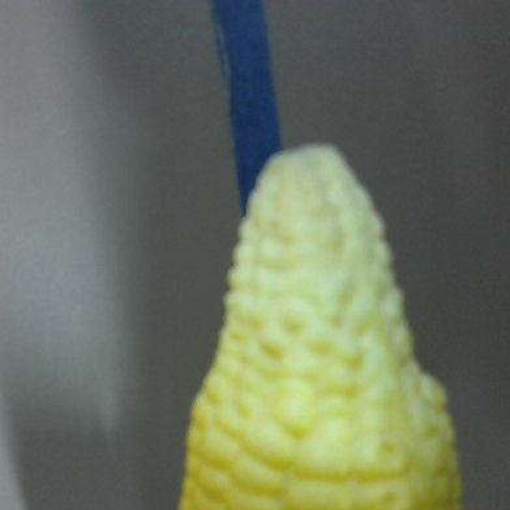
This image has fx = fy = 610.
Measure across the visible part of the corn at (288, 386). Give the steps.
Physical size ≈ 4.2 cm
Edge pixels: (202, 386), (440, 386)
Apparent size = 440 - 202 = 238 px
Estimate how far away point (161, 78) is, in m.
0.126
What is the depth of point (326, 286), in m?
0.098
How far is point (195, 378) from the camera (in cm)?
14.6
